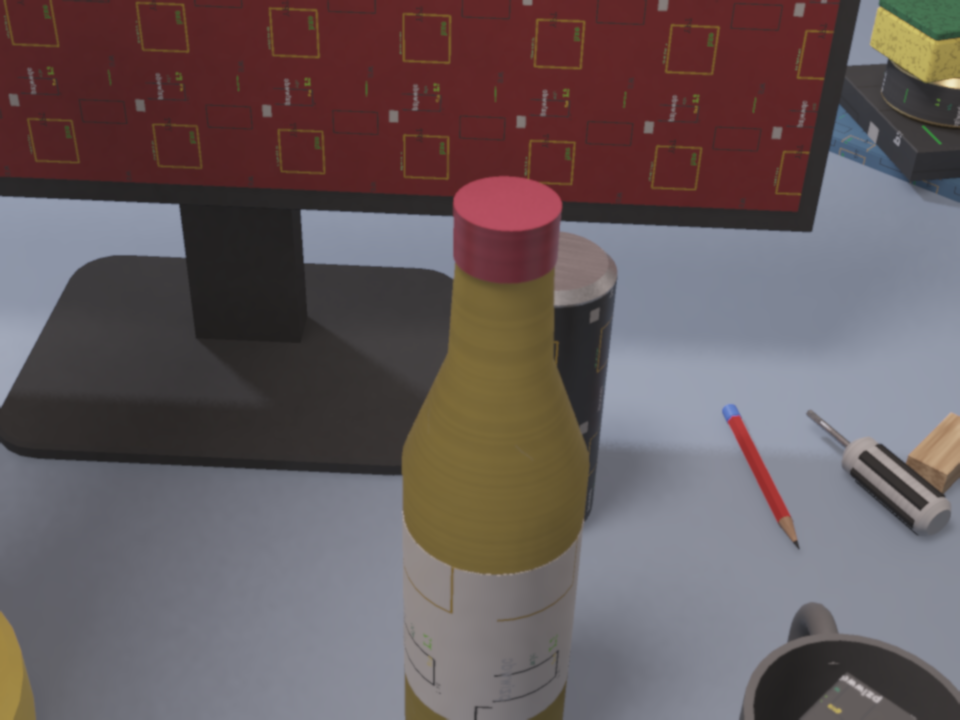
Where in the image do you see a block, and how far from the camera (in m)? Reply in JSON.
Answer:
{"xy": [939, 454], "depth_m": 0.612}

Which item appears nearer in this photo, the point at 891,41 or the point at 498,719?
the point at 498,719

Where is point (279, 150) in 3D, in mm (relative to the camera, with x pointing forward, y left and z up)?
(601, 93, 97)

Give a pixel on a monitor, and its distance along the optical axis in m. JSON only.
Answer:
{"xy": [362, 142], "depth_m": 0.597}

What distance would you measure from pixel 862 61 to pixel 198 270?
59.9cm

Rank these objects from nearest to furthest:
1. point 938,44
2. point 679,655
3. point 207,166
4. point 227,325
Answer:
point 679,655 < point 207,166 < point 227,325 < point 938,44

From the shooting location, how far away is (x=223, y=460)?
609 millimetres

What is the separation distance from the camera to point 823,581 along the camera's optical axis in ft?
1.857

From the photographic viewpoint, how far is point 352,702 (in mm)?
507

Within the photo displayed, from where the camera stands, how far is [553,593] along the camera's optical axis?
0.422 m

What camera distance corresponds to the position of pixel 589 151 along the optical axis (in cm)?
59.5

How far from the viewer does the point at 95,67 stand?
580mm

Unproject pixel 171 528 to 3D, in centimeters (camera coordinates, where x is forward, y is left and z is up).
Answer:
(58.1, 13.8, -7.5)

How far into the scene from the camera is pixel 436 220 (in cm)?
80.3

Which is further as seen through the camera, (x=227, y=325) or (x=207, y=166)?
(x=227, y=325)

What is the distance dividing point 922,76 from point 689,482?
1.186 ft

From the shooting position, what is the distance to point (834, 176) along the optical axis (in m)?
0.863

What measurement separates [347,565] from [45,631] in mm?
127
